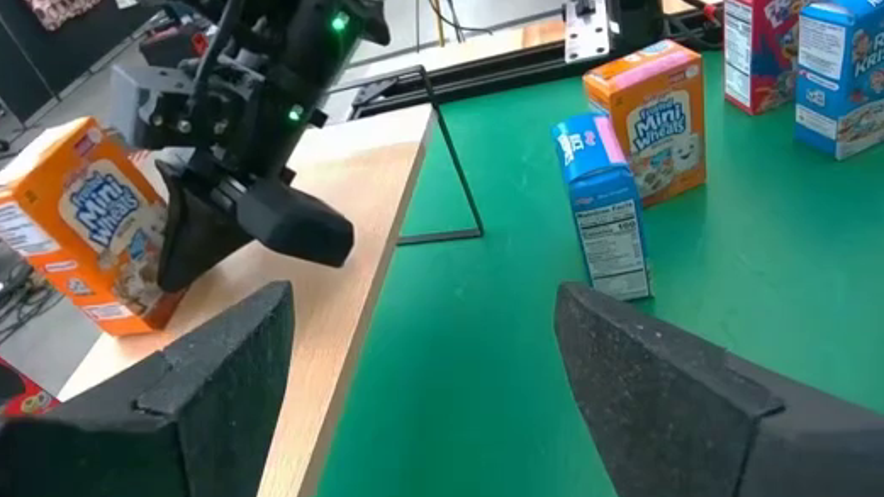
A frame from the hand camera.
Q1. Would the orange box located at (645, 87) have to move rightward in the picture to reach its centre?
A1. no

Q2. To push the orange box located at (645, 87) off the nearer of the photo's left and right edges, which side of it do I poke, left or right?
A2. left

